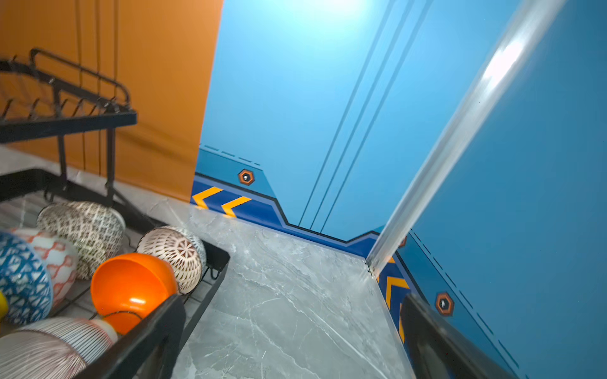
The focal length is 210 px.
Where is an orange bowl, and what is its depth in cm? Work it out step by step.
Position in the image: (133, 282)
Edges: (97, 312), (162, 260)
Apparent span = sqrt((162 - 97)**2 + (312 - 260)**2) = 83 px
True span ~ 11.5 cm
Distance = focal length * true span / apparent span = 210 * 11.5 / 83 = 29.1 cm
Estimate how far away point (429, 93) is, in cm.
50.9
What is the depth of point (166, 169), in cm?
57.5
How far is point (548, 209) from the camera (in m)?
0.34
